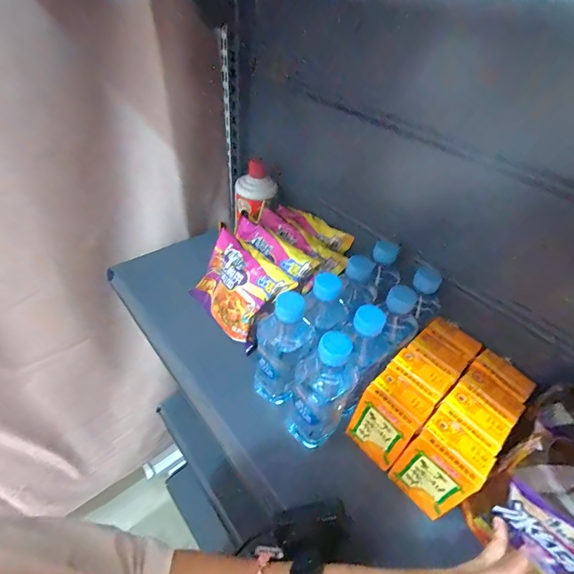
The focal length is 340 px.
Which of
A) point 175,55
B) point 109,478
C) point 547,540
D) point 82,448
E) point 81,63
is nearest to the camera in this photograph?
point 547,540

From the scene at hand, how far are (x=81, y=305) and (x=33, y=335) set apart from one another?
0.320 ft

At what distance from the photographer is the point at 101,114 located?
0.462m

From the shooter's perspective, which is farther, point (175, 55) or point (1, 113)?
point (175, 55)

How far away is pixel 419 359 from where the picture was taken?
1.364 ft

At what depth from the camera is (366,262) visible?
18.60 inches

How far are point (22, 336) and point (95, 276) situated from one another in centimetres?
16.6

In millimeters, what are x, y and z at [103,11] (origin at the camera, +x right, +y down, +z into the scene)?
(-183, -275, 342)

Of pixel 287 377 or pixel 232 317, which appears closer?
pixel 287 377

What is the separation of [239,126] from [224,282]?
0.344 meters

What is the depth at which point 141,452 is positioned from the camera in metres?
1.148

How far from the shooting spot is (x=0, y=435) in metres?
0.740

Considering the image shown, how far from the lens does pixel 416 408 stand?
367mm

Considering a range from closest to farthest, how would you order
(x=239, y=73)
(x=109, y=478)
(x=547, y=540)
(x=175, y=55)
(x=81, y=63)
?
(x=547, y=540)
(x=81, y=63)
(x=175, y=55)
(x=239, y=73)
(x=109, y=478)

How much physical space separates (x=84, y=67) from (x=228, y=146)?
35.0 centimetres

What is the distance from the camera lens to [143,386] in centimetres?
102.0

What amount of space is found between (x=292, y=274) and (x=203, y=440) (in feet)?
2.508

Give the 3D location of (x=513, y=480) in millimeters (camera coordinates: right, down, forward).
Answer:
(204, 174, 307)

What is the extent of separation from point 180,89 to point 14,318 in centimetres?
49.5

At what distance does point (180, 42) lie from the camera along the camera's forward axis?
0.490m

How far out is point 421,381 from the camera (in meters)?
0.395

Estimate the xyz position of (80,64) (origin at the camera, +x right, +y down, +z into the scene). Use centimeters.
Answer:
(-21.6, -23.3, 35.7)

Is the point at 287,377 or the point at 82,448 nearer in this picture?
the point at 287,377
